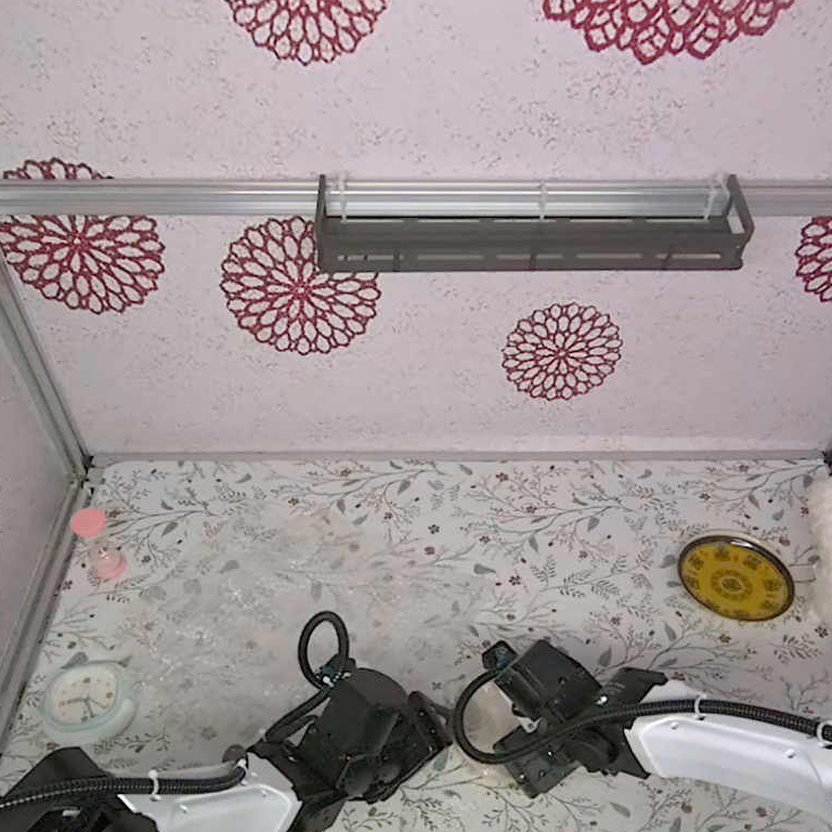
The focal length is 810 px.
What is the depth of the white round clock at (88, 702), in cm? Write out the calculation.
Endpoints: (42, 702), (134, 702)
Physical size ≈ 11.2 cm
Size in the image = 134 - 42 = 92 px
Depth = focal length * physical size / size in the image = 810 * 11.2 / 92 = 98.6 cm
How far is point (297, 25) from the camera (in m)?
0.819
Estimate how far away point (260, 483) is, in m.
1.208
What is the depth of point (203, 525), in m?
1.159
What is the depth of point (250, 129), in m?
0.898
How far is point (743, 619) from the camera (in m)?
1.040
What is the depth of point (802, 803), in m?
0.530
